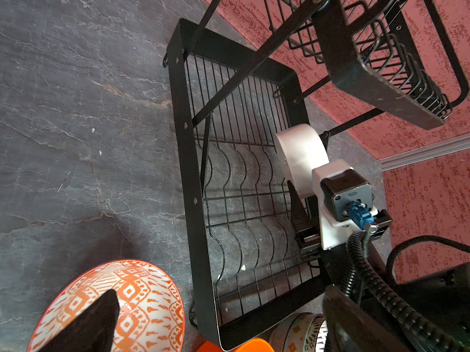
Relative to the gripper, the big black dish rack at column 244, row 296 is on the right.
Measured sideways from the fingers, the position of the orange-patterned bowl at column 148, row 334 is 7.3 centimetres left.
The fingertips would draw level with the big black dish rack at column 244, row 296 after a forward move of 15.5 centimetres.
Ignoring sideways offset, the orange-patterned bowl at column 148, row 334 is ahead of the fingertips along the gripper's axis by 6.4 centimetres.
